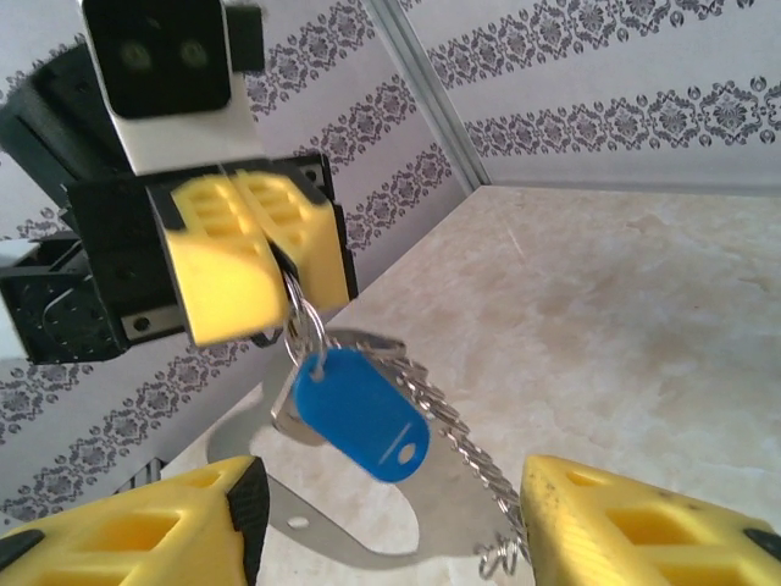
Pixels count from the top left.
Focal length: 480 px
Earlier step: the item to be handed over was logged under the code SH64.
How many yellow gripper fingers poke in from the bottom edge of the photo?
Two yellow gripper fingers poke in from the bottom edge.
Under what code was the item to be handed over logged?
It was logged under the code SH64.
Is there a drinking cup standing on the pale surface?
No, there is no drinking cup on the surface.
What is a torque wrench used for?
Tightening bolts to a set torque
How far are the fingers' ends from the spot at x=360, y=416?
4 cm
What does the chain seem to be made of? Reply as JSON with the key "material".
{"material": "metal"}
